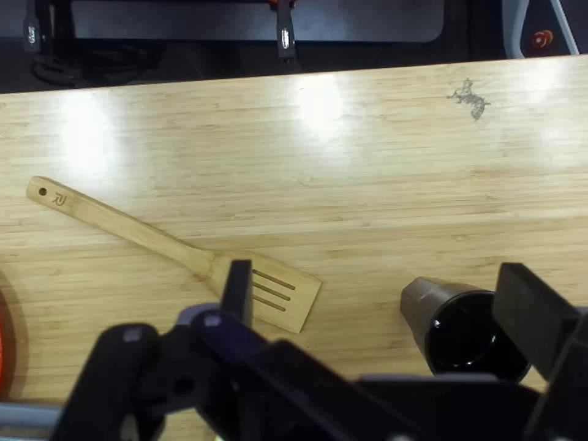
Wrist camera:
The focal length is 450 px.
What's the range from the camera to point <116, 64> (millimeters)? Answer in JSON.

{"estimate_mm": 786}

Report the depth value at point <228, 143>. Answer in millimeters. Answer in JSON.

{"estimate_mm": 472}

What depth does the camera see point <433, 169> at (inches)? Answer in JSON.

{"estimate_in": 19}

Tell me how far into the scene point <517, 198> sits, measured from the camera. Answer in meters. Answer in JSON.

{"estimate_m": 0.48}

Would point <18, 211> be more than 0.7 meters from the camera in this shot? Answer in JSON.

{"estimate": false}

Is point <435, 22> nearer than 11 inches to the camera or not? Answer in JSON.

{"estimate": false}

